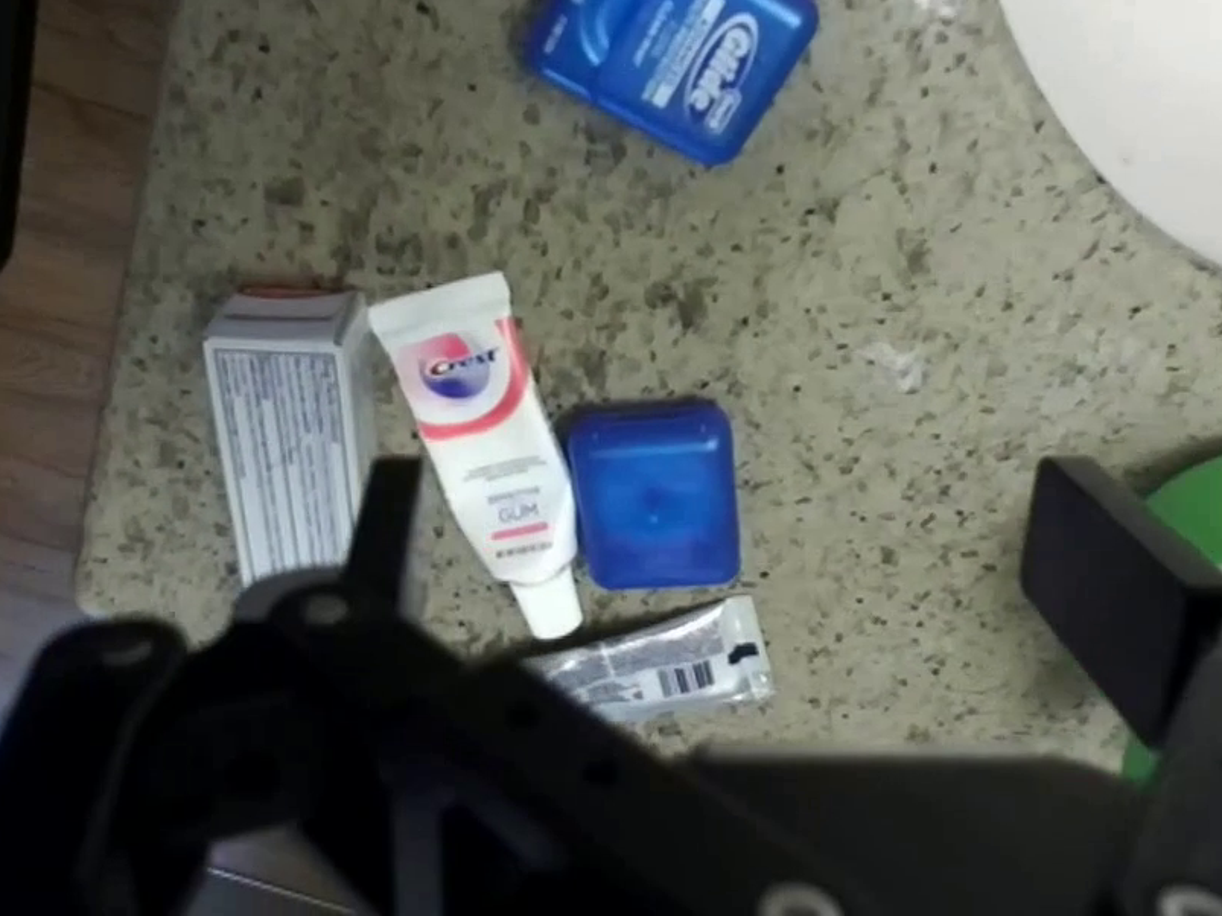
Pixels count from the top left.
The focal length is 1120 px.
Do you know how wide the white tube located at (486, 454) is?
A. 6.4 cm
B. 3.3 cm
B
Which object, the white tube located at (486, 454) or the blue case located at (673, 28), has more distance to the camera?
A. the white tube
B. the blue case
A
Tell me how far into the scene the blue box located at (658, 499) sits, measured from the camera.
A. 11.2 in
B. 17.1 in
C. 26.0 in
A
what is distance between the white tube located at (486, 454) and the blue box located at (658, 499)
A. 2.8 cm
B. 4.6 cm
B
